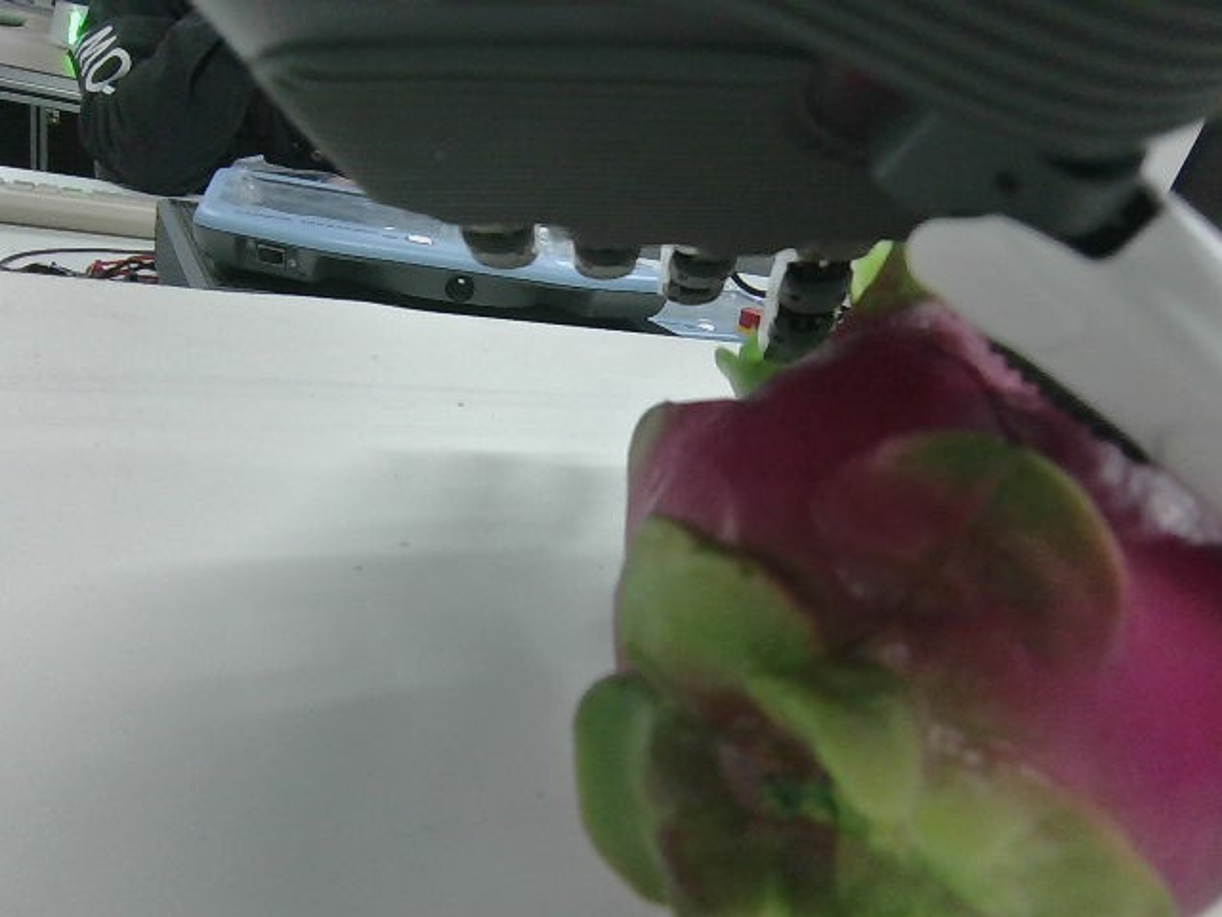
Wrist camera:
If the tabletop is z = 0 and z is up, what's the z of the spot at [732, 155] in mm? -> 123 mm
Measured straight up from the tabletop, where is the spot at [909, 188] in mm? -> 124 mm
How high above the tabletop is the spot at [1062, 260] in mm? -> 122 mm
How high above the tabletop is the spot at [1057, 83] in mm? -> 134 mm
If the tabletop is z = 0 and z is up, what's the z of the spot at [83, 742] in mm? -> 0 mm
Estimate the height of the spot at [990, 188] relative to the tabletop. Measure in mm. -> 126 mm
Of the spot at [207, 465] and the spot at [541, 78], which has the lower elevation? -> the spot at [207, 465]
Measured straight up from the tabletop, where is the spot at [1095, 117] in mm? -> 132 mm
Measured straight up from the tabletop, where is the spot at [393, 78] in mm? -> 123 mm
